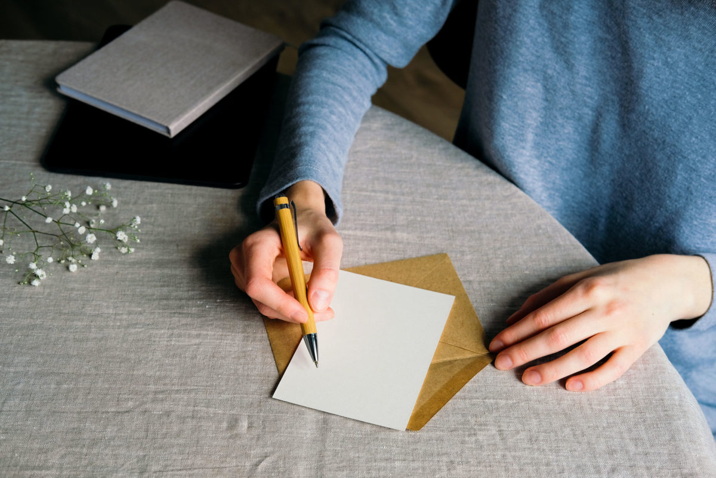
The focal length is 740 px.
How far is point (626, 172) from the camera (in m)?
0.666
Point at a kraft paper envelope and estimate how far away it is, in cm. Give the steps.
Location: (451, 344)
Endpoints: (264, 320), (483, 340)
Apparent span = sqrt((483 - 264)**2 + (340 - 320)**2) = 220 px
Actual span ~ 16.0 cm
Depth = focal length * actual span / apparent span = 740 * 16.0 / 220 = 53.8 cm
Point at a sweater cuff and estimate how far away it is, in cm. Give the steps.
Location: (291, 180)
Endpoints: (259, 193), (340, 194)
Apparent span = sqrt((340 - 259)**2 + (194 - 193)**2) = 81 px
Actual span ~ 6.7 cm
Depth = focal length * actual span / apparent span = 740 * 6.7 / 81 = 61.2 cm
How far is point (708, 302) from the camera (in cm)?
59.0
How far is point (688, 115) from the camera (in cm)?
60.5
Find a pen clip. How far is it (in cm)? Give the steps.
Location: (296, 223)
Endpoints: (291, 199), (300, 250)
Apparent span = sqrt((300 - 291)**2 + (250 - 199)**2) = 52 px
Actual span ~ 3.9 cm
Depth = focal length * actual span / apparent span = 740 * 3.9 / 52 = 55.5 cm
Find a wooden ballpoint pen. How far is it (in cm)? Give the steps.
Location: (296, 269)
Endpoints: (280, 196), (316, 366)
Apparent span = sqrt((316 - 280)**2 + (366 - 196)**2) = 174 px
Actual span ~ 12.7 cm
Depth = focal length * actual span / apparent span = 740 * 12.7 / 174 = 54.0 cm
